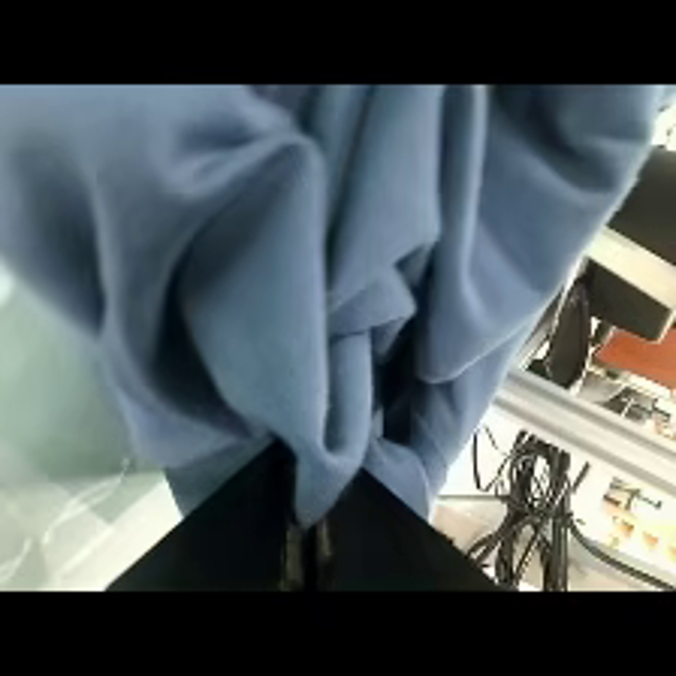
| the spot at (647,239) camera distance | 49.6cm |
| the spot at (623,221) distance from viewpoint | 51.0cm |
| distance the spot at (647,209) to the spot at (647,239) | 2.5cm |
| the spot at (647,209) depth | 50.6cm |
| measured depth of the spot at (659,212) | 50.0cm |
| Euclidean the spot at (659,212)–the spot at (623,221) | 2.3cm |
